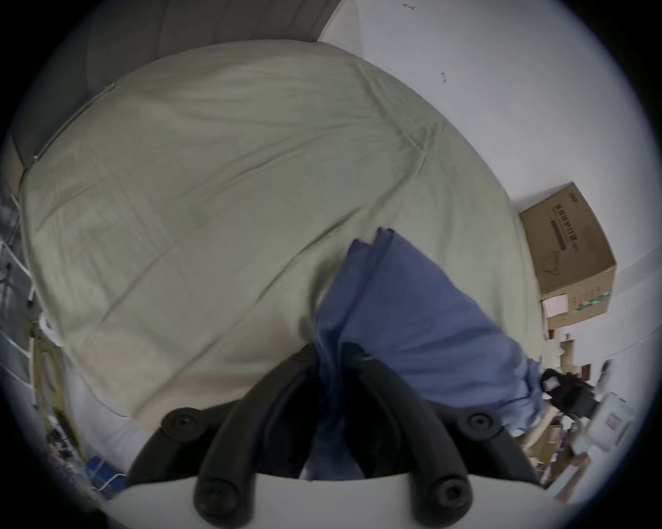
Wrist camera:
### i need the depth for the spot at pixel <472, 122>
The camera is 0.619 m from the spot at pixel <472, 122>.

### Measure the spot at pixel <288, 296> to the spot at pixel <503, 262>, straight line.
That's roughly 0.427 m.

### Find the depth of the spot at pixel <271, 315>.
Its depth is about 0.097 m.

### Between the spot at pixel <503, 262> and the spot at pixel <177, 183>, which is at greater depth?
The more distant is the spot at pixel <503, 262>.

### Let me know the depth of the spot at pixel <297, 249>.
That's 0.116 m.

